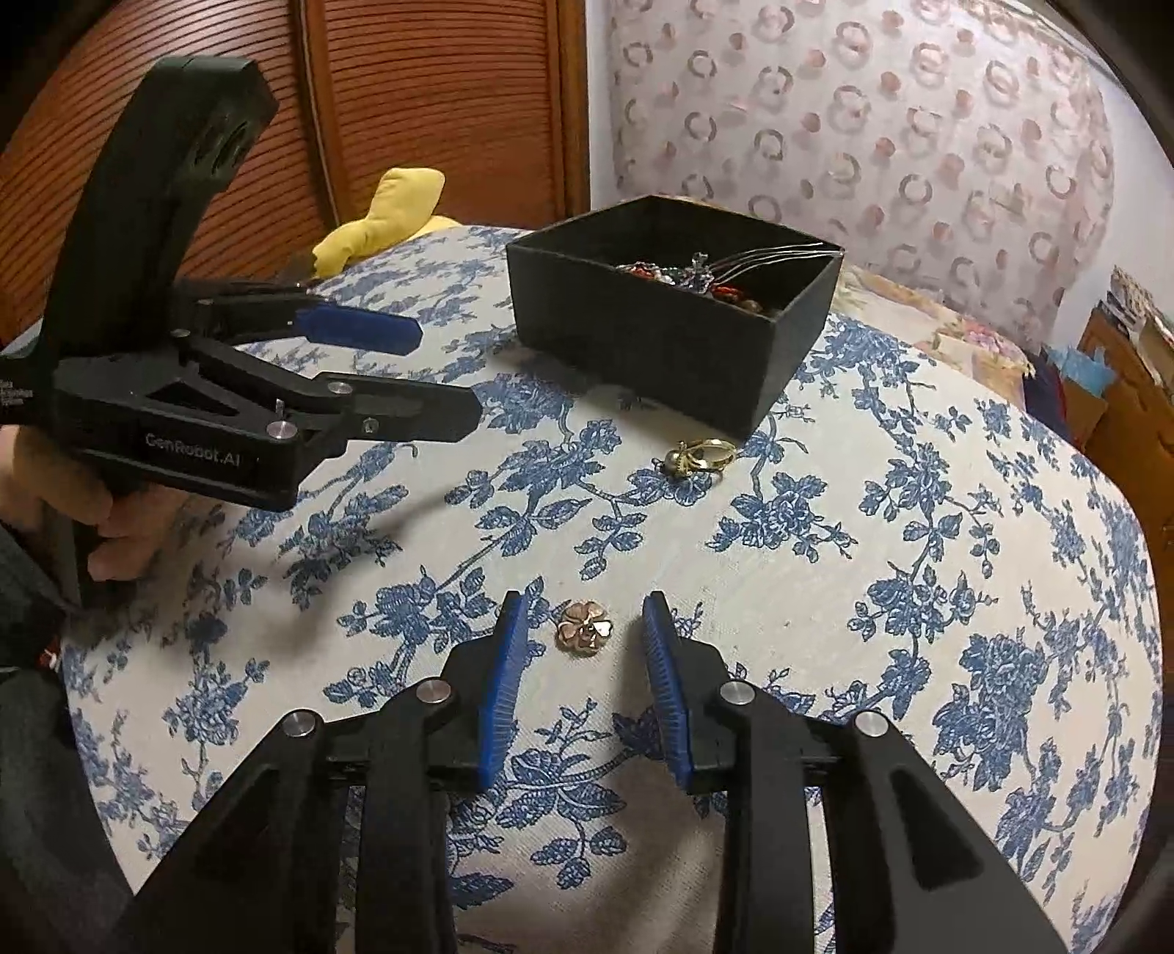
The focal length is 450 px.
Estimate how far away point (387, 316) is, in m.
0.178
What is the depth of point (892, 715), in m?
0.102
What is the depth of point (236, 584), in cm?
14.0
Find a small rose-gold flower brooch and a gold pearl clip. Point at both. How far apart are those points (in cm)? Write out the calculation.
Small rose-gold flower brooch: at (584, 626), depth ≈ 12.6 cm
Gold pearl clip: at (698, 457), depth ≈ 17.0 cm
Difference across the image ≈ 6.8 cm
Depth difference = 17.0 - 12.6 = 4.4 cm
Distance = √(difference across the image² + depth difference²) = √(6.8² + 4.4²) = 8.1 cm
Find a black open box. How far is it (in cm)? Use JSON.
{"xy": [661, 331], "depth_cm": 16.2}
